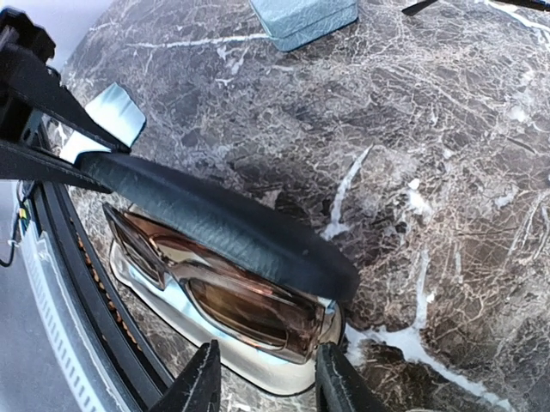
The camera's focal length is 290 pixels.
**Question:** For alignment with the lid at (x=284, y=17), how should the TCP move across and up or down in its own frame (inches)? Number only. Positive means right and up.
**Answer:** 0.4, 5.0

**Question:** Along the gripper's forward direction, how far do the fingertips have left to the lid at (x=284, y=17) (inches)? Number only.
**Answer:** 5.2

